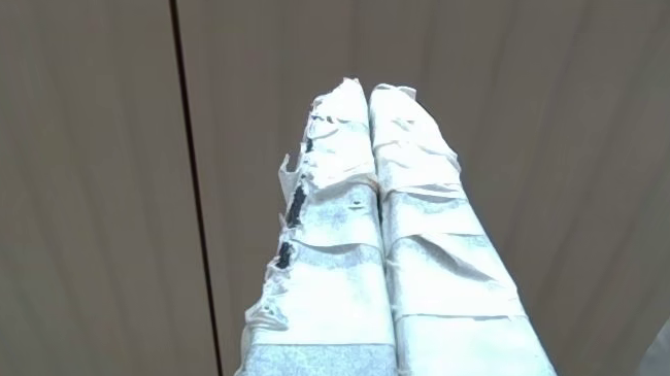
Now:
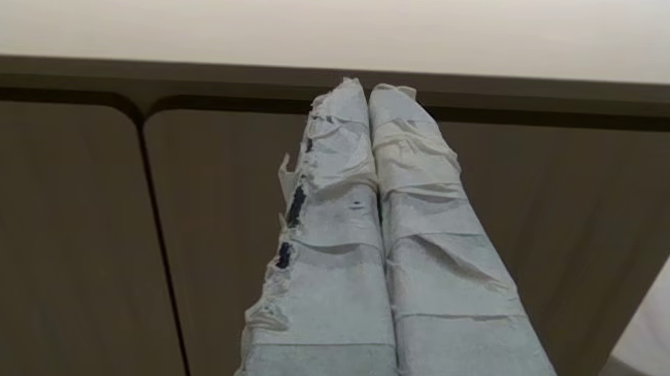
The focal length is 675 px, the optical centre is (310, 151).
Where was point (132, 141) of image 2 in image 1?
[163, 16]
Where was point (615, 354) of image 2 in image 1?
out of view
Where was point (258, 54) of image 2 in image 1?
out of view
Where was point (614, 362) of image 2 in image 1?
out of view
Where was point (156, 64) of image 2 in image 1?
out of view
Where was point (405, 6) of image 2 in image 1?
out of view
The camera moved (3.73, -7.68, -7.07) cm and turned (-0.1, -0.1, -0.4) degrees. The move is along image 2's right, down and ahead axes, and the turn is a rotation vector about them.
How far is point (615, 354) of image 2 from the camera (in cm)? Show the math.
Match in image 1: out of view, so can't triangulate
Depth by eye ≈ 75.8 cm
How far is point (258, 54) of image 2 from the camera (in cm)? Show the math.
Match in image 1: out of view, so can't triangulate
Depth by eye ≈ 43.6 cm
